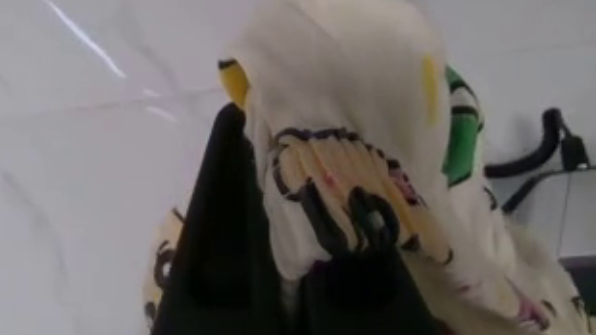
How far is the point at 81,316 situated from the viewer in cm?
94.8

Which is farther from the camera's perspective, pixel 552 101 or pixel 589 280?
pixel 552 101

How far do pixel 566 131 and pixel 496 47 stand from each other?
0.527ft

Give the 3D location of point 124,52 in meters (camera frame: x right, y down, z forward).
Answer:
(-0.307, -0.202, 1.062)

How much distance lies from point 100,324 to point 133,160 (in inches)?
10.37

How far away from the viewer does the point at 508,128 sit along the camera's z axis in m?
0.946

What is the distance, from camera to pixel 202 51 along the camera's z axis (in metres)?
1.045

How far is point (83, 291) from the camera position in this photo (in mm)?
958

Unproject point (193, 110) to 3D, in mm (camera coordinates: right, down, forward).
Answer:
(-175, -94, 1021)

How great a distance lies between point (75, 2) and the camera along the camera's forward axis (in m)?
1.100

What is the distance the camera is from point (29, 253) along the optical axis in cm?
98.7

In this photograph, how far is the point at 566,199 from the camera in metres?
0.687

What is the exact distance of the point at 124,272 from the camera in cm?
95.9

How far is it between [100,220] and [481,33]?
0.665 meters

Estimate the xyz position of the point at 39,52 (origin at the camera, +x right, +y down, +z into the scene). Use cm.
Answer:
(-47.5, -21.0, 108.2)

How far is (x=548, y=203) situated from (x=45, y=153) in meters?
0.776

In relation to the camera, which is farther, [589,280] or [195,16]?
[195,16]

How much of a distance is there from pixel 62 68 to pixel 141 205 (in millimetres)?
304

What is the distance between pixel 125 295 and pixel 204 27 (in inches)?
18.29

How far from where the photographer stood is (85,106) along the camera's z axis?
1.043 meters
